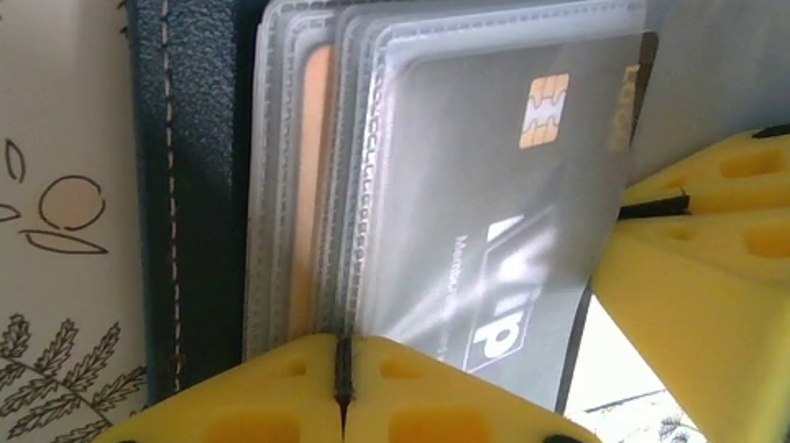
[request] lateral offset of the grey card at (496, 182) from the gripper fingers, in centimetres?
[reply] Best guess: 2.4 centimetres right.
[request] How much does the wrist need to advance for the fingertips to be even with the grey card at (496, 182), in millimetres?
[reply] Approx. 15 millimetres.
